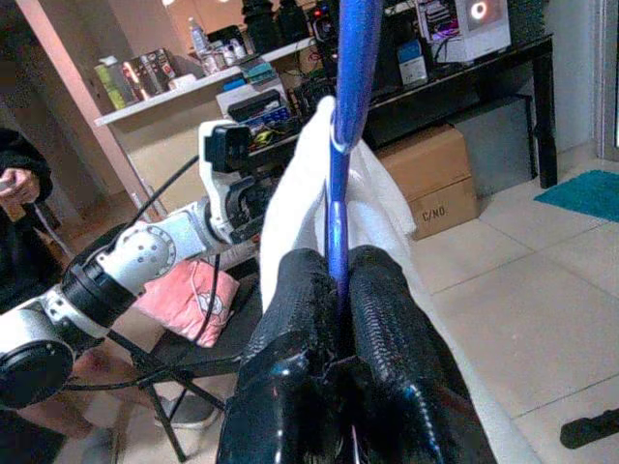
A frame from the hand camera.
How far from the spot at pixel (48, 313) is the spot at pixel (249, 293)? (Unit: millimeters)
800 mm
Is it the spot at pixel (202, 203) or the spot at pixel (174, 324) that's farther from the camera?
the spot at pixel (174, 324)
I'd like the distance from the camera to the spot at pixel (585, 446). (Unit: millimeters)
817 mm
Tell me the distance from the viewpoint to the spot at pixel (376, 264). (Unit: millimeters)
84 mm
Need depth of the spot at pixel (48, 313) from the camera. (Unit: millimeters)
347 mm
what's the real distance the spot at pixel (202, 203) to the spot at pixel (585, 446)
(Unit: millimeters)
944 mm
